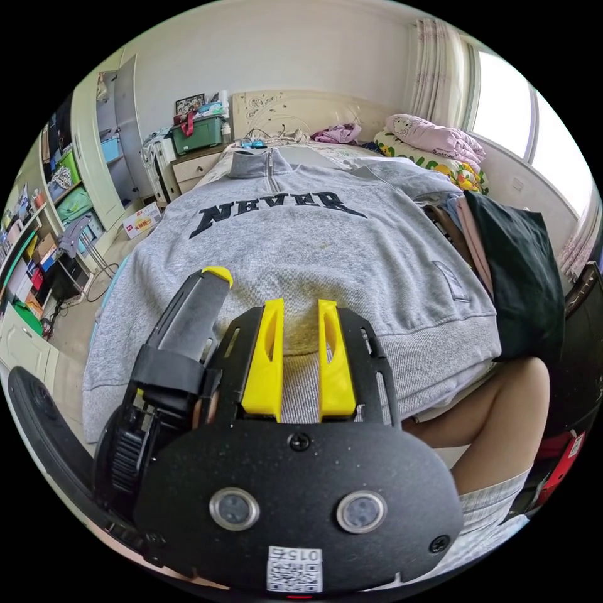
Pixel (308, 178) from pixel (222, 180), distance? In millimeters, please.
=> 304 millimeters
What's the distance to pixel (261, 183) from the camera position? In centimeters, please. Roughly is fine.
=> 45 centimeters
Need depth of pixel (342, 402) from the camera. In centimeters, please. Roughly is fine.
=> 6 centimeters
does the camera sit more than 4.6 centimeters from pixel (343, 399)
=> Yes
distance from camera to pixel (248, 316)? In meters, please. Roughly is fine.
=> 0.10 meters
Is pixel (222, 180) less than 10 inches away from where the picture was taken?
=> No
